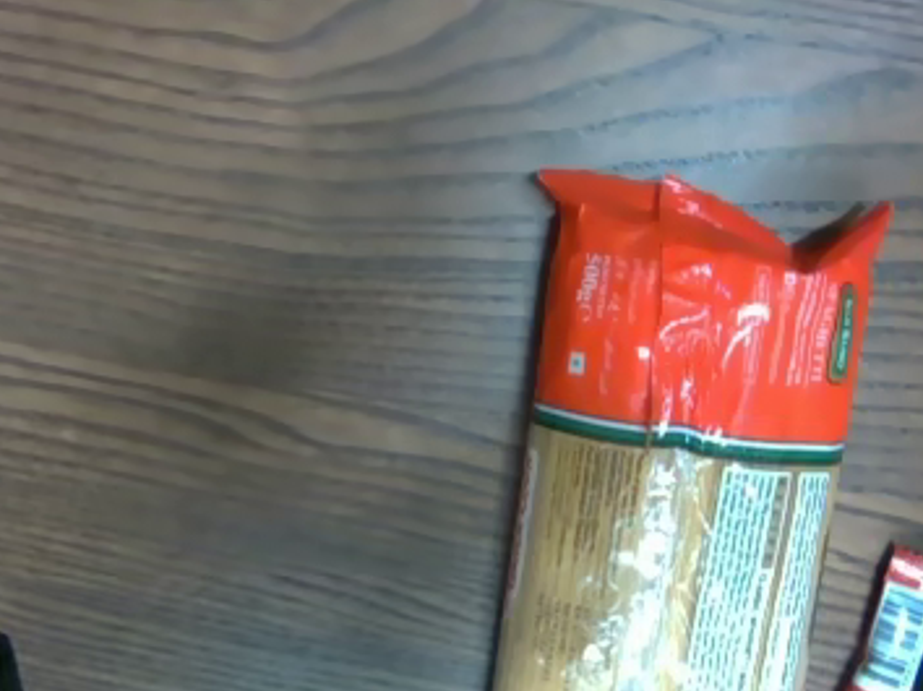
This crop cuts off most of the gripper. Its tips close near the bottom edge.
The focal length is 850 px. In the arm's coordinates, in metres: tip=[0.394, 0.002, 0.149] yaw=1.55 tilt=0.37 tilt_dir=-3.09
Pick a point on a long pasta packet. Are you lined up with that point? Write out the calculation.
Long pasta packet: at (687, 564)
Spot straight below the gripper: (467, 449)
Gap right in the image ≈ 0.056 m
Gap up in the image ≈ -0.022 m
Image right, in the arm's axes = (cos(yaw), sin(yaw)) = (cos(1.55), sin(1.55)) = (0.021, 1.000)
Image up, in the arm's axes = (-sin(yaw), cos(yaw)) = (-1.000, 0.021)
Move = gap right × image right + gap up × image up = 0.056 × (0.021, 1.000) + (-0.022) × (-1.000, 0.021) = (0.023, 0.056) m
New position = tip + move = (0.394, 0.002) + (0.023, 0.056) = (0.417, 0.058) m
Length of the move = √(0.023² + 0.056²) = 0.061 m
Lined up (within 0.02 m)? 0.061 ≥ 0.02, so no
